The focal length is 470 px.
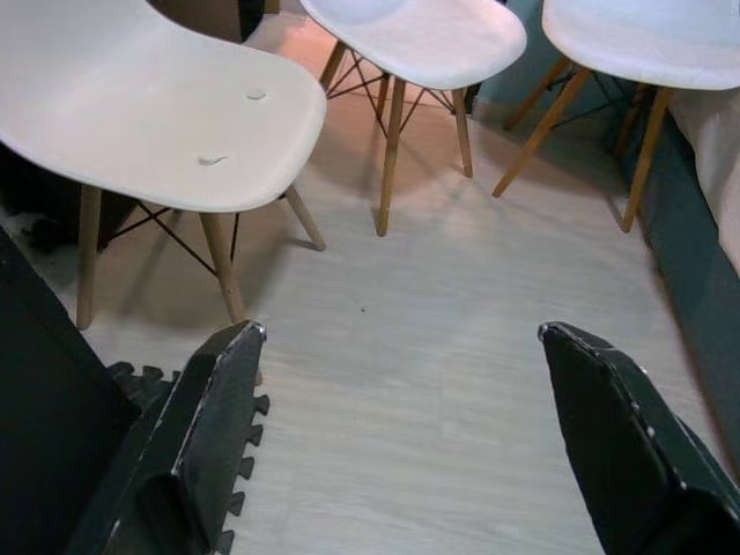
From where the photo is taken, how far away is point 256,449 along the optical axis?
2.605 feet

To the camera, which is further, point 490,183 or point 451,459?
point 490,183

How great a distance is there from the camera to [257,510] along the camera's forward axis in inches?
29.04

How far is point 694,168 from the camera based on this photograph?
3.347 ft

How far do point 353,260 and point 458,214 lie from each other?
314 mm

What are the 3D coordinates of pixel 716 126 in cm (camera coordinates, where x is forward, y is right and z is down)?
(94.8, 68.1, -29.3)

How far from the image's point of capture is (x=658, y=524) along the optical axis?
0.224ft

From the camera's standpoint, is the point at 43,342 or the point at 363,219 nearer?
the point at 43,342

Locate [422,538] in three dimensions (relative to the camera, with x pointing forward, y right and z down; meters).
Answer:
(0.739, 0.072, 0.418)

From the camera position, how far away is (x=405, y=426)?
0.84 m

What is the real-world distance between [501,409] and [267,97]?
680 mm

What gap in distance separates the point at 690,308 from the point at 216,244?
37.00 inches

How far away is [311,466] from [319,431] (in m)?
0.06

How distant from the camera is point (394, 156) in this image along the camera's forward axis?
3.353 feet

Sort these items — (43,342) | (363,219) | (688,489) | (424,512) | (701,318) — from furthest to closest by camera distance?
(363,219)
(701,318)
(424,512)
(43,342)
(688,489)

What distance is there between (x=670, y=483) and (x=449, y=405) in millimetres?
838

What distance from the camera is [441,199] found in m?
1.22

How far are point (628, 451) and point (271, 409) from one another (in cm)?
82.2

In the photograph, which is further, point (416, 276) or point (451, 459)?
point (416, 276)

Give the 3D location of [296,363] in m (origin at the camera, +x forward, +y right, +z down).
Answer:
(0.888, -0.150, 0.170)

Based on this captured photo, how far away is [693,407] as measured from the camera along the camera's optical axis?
90.6 cm

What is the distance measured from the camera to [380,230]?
1.11 metres

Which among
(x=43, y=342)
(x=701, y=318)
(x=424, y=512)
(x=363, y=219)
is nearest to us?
(x=43, y=342)
